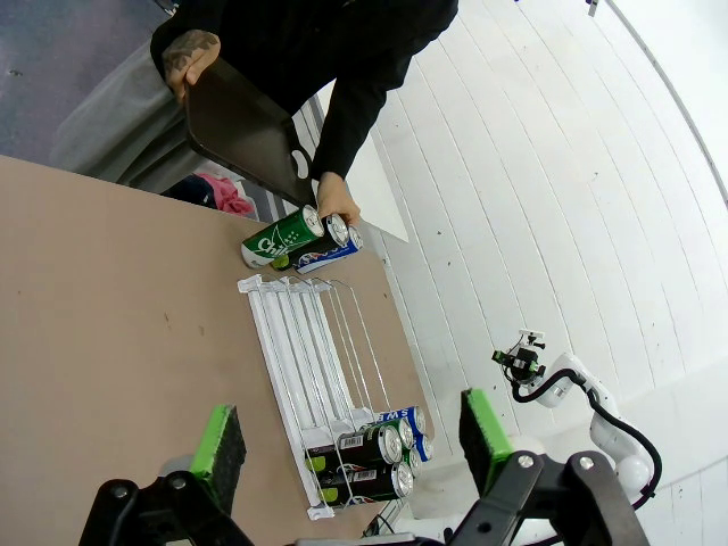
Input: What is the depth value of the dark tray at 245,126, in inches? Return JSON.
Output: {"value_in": 27.4}
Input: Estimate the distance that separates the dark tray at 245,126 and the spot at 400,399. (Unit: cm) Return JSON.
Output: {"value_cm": 72.8}
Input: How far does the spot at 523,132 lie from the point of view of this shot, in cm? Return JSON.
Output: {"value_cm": 203.1}
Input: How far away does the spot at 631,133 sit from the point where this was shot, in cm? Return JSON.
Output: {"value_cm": 180.6}
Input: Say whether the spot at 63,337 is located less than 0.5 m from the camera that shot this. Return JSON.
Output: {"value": true}
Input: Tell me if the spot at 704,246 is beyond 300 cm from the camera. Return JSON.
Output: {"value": false}
